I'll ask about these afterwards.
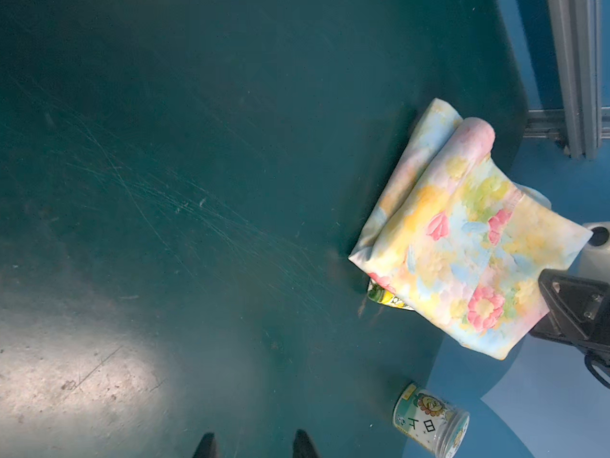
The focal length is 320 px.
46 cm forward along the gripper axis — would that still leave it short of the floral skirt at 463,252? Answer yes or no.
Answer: No
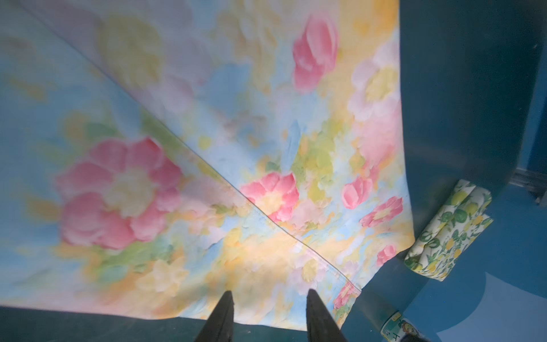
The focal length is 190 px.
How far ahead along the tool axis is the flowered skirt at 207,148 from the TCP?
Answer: Approximately 4.2 cm
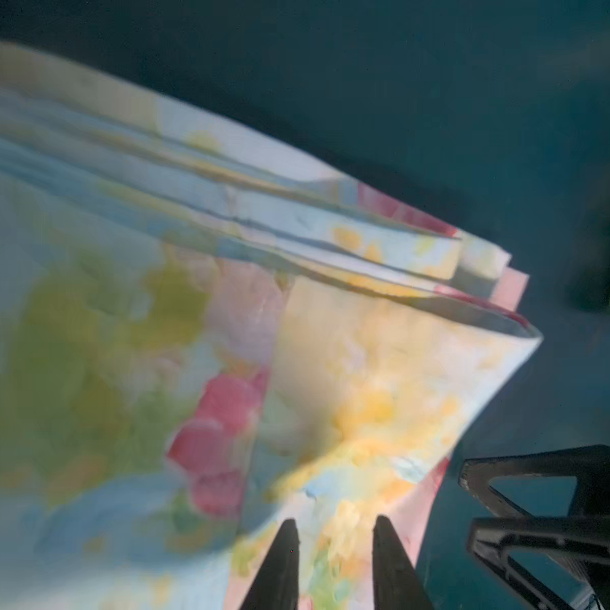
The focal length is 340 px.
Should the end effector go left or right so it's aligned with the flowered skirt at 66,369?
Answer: Left
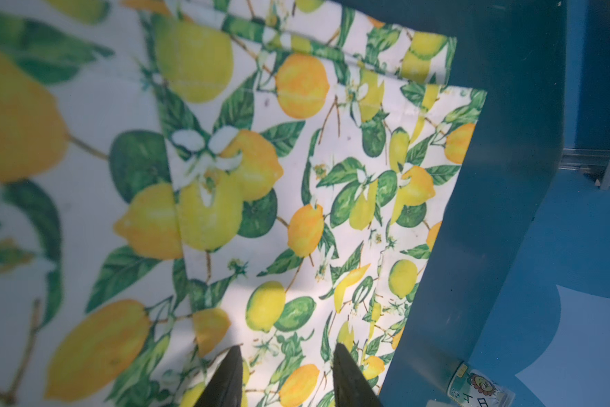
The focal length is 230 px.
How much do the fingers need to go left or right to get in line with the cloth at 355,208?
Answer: 3.5 cm to the right
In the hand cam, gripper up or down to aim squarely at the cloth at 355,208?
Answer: Up
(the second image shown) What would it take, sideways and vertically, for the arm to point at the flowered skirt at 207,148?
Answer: 3.4 cm to the left; 5.6 cm up
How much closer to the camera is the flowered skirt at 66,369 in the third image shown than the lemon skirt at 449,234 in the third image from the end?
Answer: 26.2 cm
